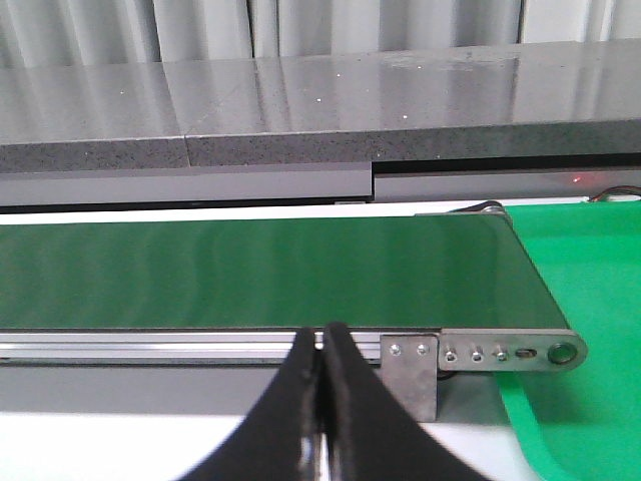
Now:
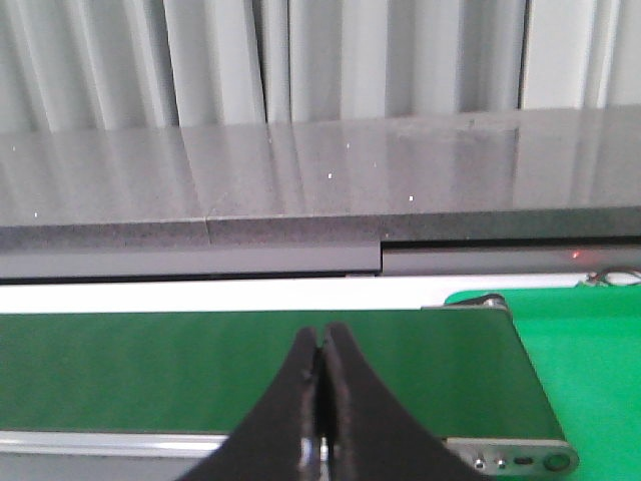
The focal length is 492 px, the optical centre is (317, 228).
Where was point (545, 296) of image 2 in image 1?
[545, 211]
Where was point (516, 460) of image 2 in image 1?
[517, 352]
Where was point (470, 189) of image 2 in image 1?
[467, 108]
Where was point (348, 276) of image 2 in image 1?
[337, 203]
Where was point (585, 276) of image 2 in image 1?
[586, 197]
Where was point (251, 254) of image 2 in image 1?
[235, 177]
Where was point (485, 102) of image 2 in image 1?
[483, 39]
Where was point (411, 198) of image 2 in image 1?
[405, 117]
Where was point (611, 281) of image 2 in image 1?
[614, 200]
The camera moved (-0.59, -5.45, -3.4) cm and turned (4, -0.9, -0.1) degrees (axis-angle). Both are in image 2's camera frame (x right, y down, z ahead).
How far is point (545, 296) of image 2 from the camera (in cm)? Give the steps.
Match in image 1: (545, 211)
Lens distortion: small
Without the rotation = (545, 211) rotated by (-4, 0.9, 0.1) degrees = (554, 246)
Parallax in y = 246 - 296 = -50 px
Pixels from centre = 246 - 228 = 18 px
Depth = (focal length * move down - pixels from centre * move ahead) / parallax = (492 * (-5.45) - 18 * (-3.4)) / (-50) = (-2681.4 - (-61.2)) / (-50) = -2620.2 / (-50) = 52.4 cm
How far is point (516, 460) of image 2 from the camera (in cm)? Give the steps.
Match in image 1: (517, 352)
Lens distortion: small
Without the rotation = (517, 352) rotated by (-4, 0.9, 0.1) degrees = (530, 391)
Parallax in y = 391 - 460 = -69 px
Pixels from centre = 391 - 228 = 163 px
Depth = (focal length * move down - pixels from centre * move ahead) / parallax = (492 * (-5.45) - 163 * (-3.4)) / (-69) = (-2681.4 - (-554.2)) / (-69) = -2127.2 / (-69) = 30.8 cm
